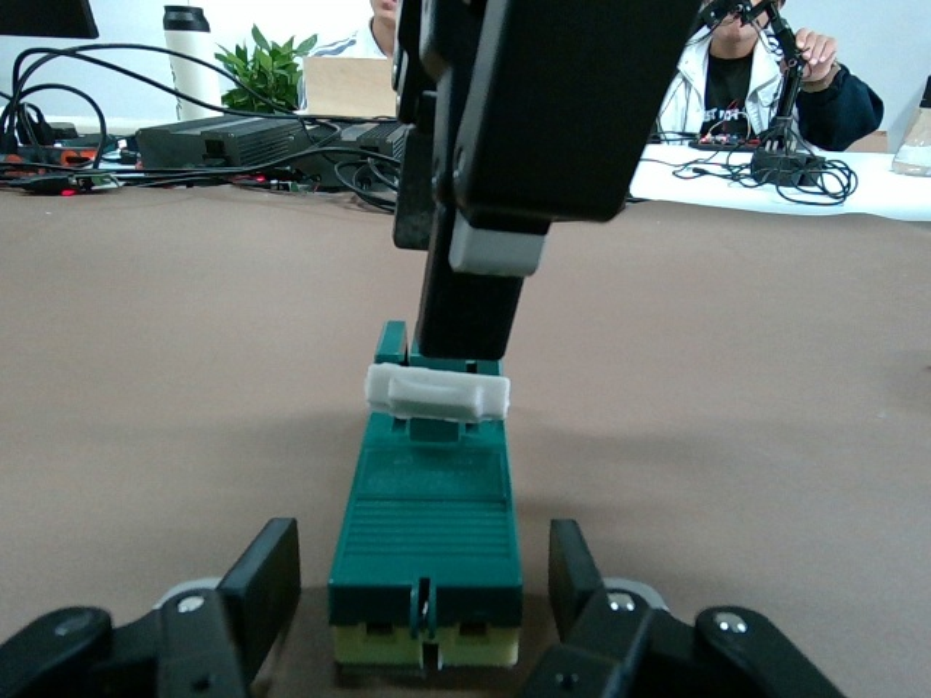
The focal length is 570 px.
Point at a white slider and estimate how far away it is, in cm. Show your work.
Pixel: (402, 391)
Edges: (366, 387), (508, 403)
Size in pixels = √((508 − 366)² + (403 − 387)²) = 143 px
Physical size ≈ 3.8 cm
Depth = focal length × physical size ÷ size in pixels = 570 × 3.8 ÷ 143 = 15.1 cm
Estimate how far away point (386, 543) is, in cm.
13.2
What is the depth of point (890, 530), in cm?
18.2
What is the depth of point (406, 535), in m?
0.134
